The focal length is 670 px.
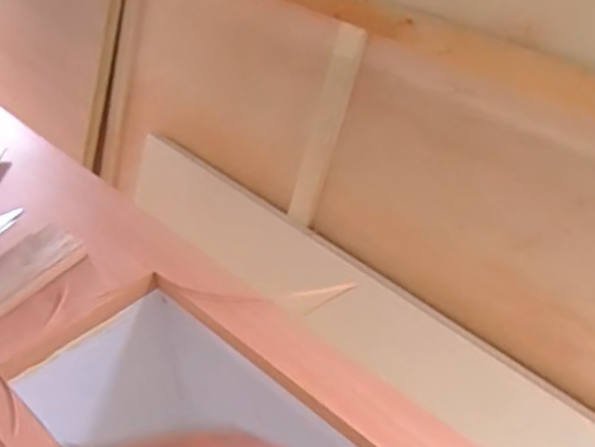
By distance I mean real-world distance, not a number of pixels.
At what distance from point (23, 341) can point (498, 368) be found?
93.2cm

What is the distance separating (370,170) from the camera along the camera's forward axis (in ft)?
4.737

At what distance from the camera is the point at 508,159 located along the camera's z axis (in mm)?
1220

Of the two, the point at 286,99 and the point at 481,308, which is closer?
the point at 481,308

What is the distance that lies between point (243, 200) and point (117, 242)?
3.214ft

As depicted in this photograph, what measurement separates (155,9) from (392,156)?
3.009ft

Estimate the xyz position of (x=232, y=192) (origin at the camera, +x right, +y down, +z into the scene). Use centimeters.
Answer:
(-16.0, -7.2, 163.4)

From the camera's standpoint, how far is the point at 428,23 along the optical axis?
1.307m

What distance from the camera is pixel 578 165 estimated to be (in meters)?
1.147

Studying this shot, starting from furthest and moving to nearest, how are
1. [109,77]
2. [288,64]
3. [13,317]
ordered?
[109,77]
[288,64]
[13,317]

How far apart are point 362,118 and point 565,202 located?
45.9 centimetres

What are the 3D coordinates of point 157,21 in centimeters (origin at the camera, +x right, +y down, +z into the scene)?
(-40.3, -56.6, 194.1)

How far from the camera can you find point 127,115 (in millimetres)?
2198

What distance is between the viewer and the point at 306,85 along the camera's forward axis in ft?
5.105

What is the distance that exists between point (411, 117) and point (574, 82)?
31.9 cm

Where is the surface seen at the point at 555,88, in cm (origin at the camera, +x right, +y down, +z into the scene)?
(40.1, -20.8, 113.7)

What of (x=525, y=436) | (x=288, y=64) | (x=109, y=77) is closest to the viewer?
(x=525, y=436)

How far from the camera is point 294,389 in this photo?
1.771 feet

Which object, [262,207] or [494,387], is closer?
[494,387]

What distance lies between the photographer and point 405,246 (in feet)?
4.530

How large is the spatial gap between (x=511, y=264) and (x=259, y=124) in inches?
30.57

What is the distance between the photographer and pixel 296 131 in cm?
160.3

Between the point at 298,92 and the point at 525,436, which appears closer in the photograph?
the point at 525,436
